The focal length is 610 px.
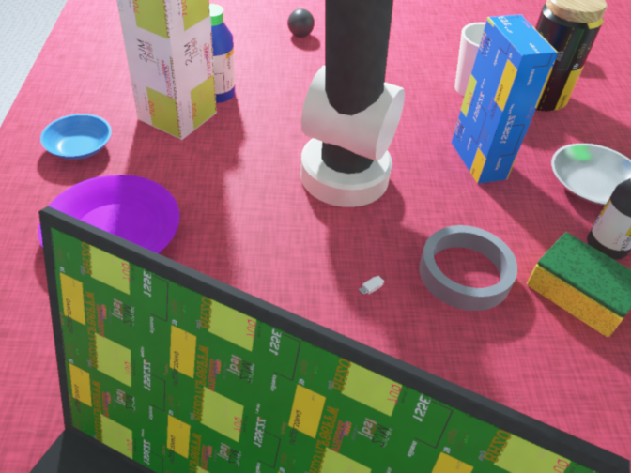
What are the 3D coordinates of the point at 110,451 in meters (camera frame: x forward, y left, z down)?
(0.487, 0.164, 0.172)

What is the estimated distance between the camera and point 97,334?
41.4 centimetres

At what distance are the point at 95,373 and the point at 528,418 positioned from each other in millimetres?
296

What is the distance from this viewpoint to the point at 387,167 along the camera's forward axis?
2.339 ft

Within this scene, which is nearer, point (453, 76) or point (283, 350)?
point (283, 350)

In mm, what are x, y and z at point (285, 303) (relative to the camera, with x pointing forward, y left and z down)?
(614, 30, 67)

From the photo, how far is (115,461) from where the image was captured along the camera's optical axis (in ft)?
1.585

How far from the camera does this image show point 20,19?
7.392ft

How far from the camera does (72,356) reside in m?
0.440

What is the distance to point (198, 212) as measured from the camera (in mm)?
692

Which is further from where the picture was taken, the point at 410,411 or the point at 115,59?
the point at 115,59

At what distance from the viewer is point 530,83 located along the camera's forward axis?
65.8 cm

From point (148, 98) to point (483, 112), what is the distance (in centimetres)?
40.5

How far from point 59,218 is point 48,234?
0.019 m

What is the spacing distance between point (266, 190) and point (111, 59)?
14.03 inches

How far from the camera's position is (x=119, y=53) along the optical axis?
2.960 feet

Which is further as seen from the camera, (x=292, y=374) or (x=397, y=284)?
(x=397, y=284)
